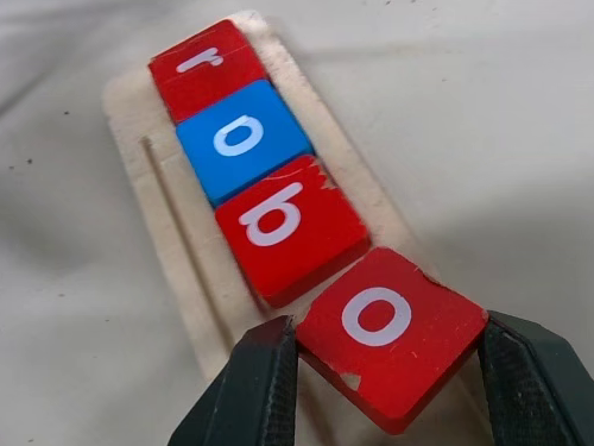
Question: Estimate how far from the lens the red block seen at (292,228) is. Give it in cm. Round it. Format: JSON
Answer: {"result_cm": 12}

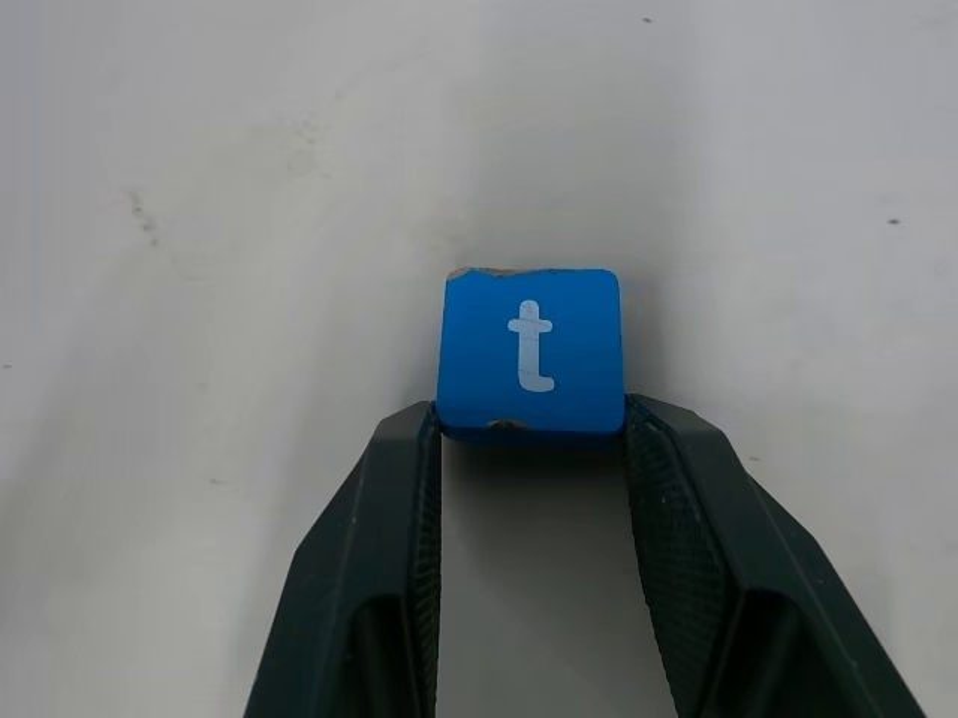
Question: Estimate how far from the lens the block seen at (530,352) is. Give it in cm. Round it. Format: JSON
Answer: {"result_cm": 9}

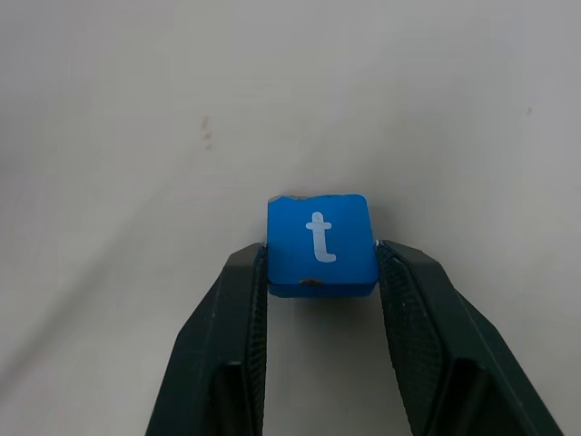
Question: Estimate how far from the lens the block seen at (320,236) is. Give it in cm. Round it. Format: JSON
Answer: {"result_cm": 10}

